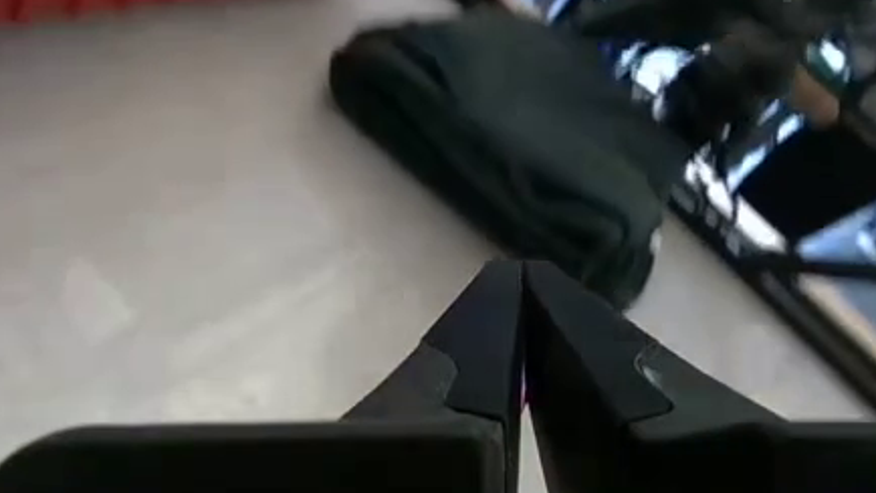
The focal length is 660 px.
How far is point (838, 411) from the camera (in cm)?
58.2
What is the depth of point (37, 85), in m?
0.338
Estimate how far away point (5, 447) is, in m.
0.222
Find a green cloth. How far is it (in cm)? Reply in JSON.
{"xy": [481, 91], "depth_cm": 50.4}
